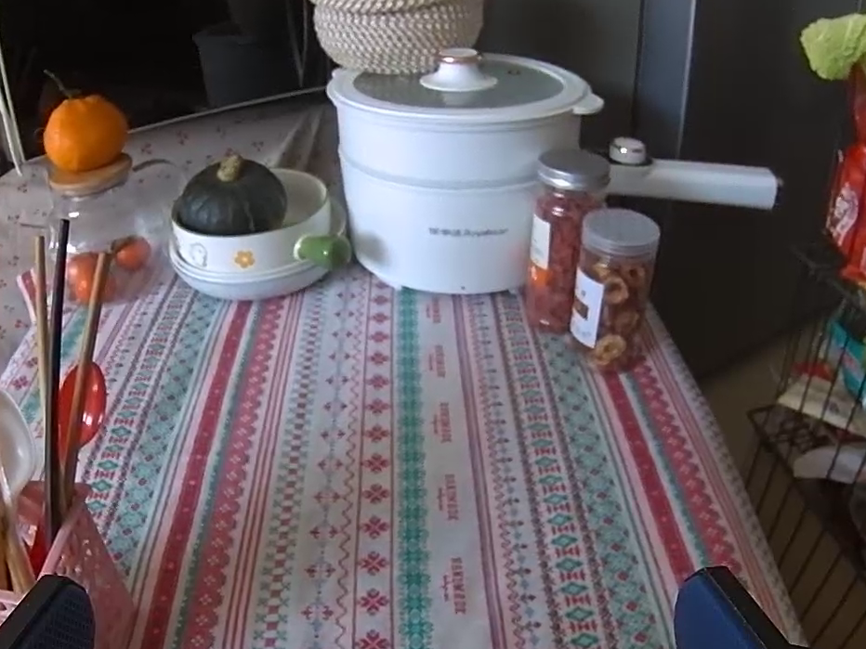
What's the grasp width for the dark green squash in millimetres? Answer in JSON.

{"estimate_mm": 101}

Which one is more in the foreground, the microwave or the wooden chopstick at 79,398? Answer in JSON.

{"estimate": "wooden chopstick"}

Quick one: the pink perforated holder or the white pot at 440,151, which is farther out from the camera? Answer in JSON.

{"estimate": "white pot"}

Estimate the distance that separates the dark green squash at 234,197 and the wooden chopstick at 79,398. [millimetres] Answer in JSON.

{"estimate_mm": 346}

distance camera the dark green squash
[millimetres] Answer in JSON.

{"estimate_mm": 606}

